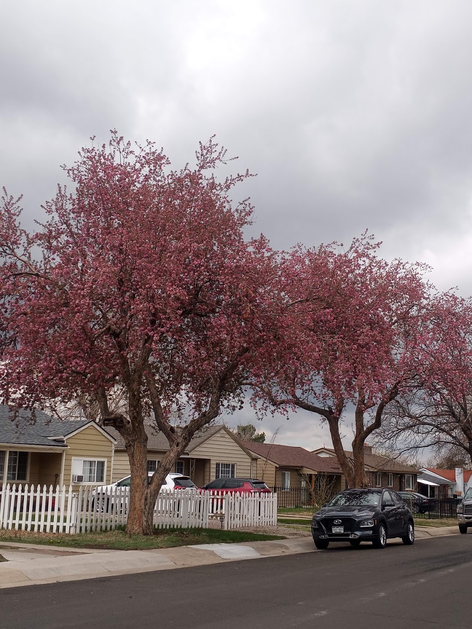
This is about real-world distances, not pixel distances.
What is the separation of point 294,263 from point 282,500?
24.6 metres

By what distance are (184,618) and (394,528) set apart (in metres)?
11.9

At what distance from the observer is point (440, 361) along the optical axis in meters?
24.6

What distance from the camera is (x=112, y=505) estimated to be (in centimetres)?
1839

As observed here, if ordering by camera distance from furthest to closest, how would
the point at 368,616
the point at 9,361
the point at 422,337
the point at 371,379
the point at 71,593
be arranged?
the point at 422,337 > the point at 371,379 > the point at 9,361 > the point at 71,593 > the point at 368,616

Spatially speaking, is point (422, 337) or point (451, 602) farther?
point (422, 337)

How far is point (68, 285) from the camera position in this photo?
15.5 meters

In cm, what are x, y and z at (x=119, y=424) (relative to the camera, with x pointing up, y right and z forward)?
(-281, -297, 1733)

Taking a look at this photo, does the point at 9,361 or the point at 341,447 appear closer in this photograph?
the point at 9,361

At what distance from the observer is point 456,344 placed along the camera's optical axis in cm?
2748

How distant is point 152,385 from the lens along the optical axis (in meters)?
17.4

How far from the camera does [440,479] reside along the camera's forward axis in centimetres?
7256

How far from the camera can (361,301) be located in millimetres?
21031

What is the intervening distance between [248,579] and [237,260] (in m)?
7.05

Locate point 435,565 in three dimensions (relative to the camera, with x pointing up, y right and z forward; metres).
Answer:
(-5.34, 4.25, 14.43)

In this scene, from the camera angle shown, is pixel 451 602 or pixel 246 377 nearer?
pixel 451 602

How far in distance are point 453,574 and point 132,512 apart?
8038 mm

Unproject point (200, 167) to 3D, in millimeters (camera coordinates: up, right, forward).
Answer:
(3708, -887, 17062)

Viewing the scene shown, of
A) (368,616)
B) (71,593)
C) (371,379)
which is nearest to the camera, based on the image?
(368,616)

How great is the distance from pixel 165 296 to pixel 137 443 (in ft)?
14.8

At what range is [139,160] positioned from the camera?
16922 mm

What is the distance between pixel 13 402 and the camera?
17047 millimetres

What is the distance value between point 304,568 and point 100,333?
6.82 metres
